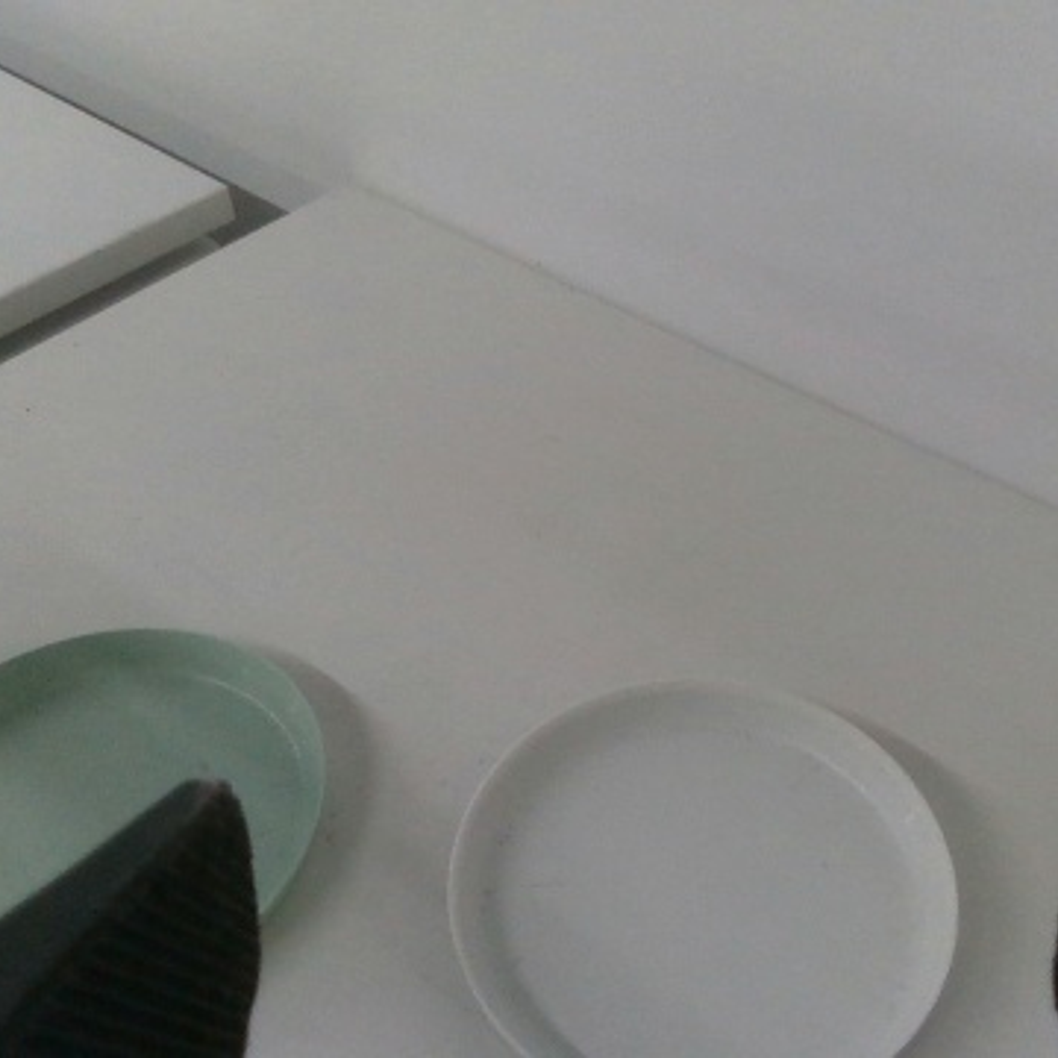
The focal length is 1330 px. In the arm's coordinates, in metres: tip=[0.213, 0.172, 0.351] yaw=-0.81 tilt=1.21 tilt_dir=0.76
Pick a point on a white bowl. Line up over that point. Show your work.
White bowl: pixel (700, 880)
Going straight down, the gripper lands: below the image
Error right in the image ≈ 0.032 m
Error up in the image ≈ 0.233 m
Image right, in the arm's axes = (cos(yaw), sin(yaw)) = (cos(-0.81), sin(-0.81)) = (0.689, -0.724)
Image up, in the arm's axes = (-sin(yaw), cos(yaw)) = (0.724, 0.689)
Move = error right · image right + error up · image up = 0.032 · (0.689, -0.724) + 0.233 · (0.724, 0.689) = (0.191, 0.137) m
Goal = tip + move = (0.213, 0.172) + (0.191, 0.137) = (0.404, 0.309) m
Length of the move = √(0.191² + 0.137²) = 0.235 m
Lined up before the move (within 0.02 m)? 0.235 ≥ 0.02, so no
